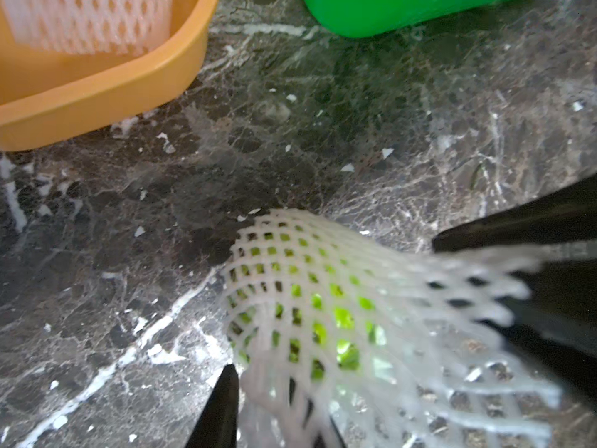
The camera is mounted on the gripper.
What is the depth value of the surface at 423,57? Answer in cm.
19.4cm
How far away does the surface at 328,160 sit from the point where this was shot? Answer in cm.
18.1cm
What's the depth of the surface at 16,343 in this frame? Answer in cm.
13.7cm
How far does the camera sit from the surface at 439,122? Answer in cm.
19.9cm
